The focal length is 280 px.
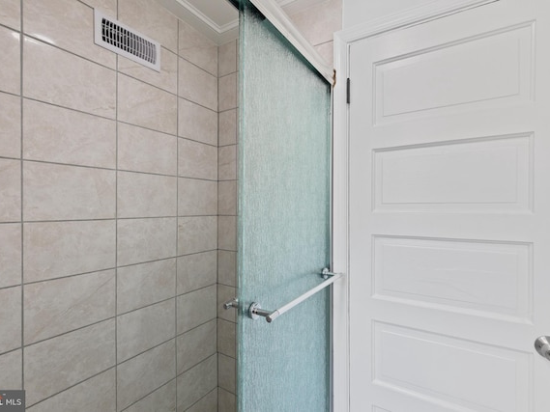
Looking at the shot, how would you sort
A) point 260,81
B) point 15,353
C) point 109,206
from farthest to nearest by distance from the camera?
point 109,206
point 15,353
point 260,81

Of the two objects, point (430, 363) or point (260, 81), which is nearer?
point (260, 81)

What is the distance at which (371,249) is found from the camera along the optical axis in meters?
1.20

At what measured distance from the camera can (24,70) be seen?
976mm

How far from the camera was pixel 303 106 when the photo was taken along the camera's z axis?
1.08 meters

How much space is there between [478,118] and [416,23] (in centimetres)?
45

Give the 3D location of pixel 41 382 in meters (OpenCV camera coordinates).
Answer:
(-0.89, 0.67, 1.03)

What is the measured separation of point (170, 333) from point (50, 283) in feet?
2.28

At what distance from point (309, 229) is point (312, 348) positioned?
511 millimetres

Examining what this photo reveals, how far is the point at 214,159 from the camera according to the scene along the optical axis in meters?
1.82

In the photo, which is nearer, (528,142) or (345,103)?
(528,142)

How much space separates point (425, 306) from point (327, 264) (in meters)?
0.41

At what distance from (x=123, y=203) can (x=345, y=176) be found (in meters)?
1.05

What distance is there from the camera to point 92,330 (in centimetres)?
119

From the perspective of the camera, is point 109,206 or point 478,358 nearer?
point 478,358

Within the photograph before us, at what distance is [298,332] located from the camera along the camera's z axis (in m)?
1.05

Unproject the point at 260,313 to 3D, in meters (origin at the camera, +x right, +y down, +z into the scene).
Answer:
(-0.04, 0.29, 0.76)

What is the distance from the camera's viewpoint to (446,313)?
1060mm

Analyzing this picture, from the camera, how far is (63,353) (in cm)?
109

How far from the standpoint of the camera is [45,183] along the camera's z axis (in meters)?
1.04

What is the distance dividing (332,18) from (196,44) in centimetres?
84

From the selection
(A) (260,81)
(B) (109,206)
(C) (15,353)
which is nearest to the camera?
(A) (260,81)

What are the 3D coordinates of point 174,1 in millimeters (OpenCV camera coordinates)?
(-527, -1072, 1429)
